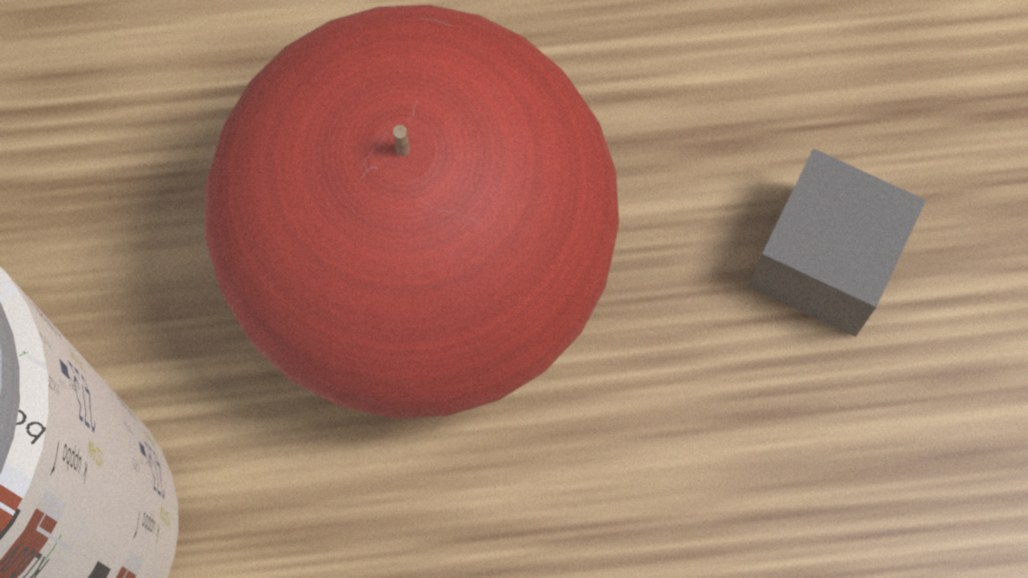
1. Does pixel 432,54 lie farther from the camera than pixel 866,108? Return a boolean.
False
2. Estimate the distance from the camera to the cube at 836,242. I need it in centimetres. Roughly is fine.
42 centimetres
3. Say the depth of pixel 432,381. I need it in centimetres. Roughly is fine.
38 centimetres
4. Estimate the camera's range to pixel 707,509. I need it in centimetres. Roughly is fine.
43 centimetres
5. Compute the depth of pixel 422,1 in camera coordinates. I need it in centimetres. Roughly is fine.
46 centimetres
6. Along the viewing direction, how far away is pixel 466,221? I need it in centimetres. Roughly is fine.
37 centimetres
